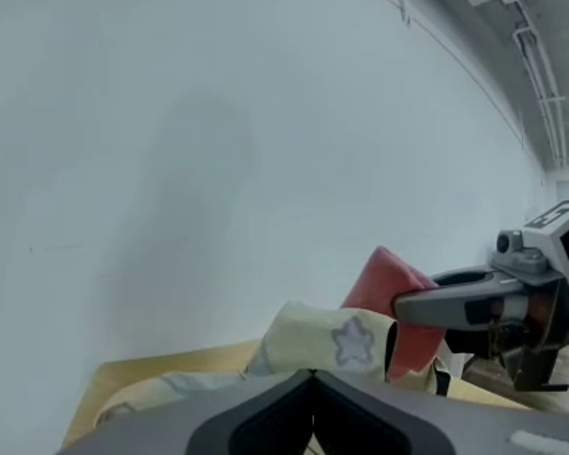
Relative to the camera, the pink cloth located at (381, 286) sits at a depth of 6.9 inches.
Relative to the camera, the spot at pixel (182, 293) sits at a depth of 17.2 inches.
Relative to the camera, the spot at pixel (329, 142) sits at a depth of 23.2 inches.
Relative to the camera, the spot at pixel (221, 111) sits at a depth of 19.0 inches.
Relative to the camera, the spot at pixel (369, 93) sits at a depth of 26.1 inches.
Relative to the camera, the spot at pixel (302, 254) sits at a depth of 21.5 inches.
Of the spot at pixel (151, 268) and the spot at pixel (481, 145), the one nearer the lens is the spot at pixel (151, 268).
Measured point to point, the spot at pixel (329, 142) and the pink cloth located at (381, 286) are 19.9 inches apart.
